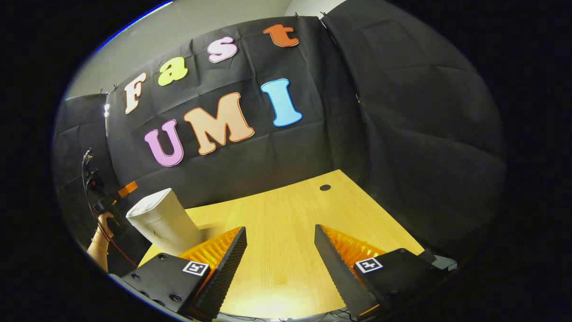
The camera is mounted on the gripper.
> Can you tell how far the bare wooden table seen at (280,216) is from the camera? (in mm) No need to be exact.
Its depth is about 637 millimetres.
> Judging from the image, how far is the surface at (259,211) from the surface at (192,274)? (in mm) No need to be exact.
It comes to 696 millimetres.
